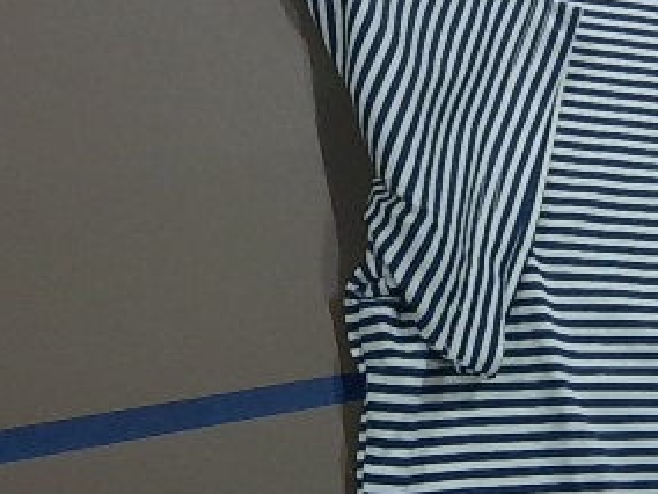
Which is closer to the camera if you compare pixel (93, 437) and pixel (348, 144)?
Pixel (93, 437)
Pixel (56, 38) is how far from the camera?
About 374 millimetres
What depth would a depth sensor at the camera report for pixel (253, 216)?
About 383 millimetres
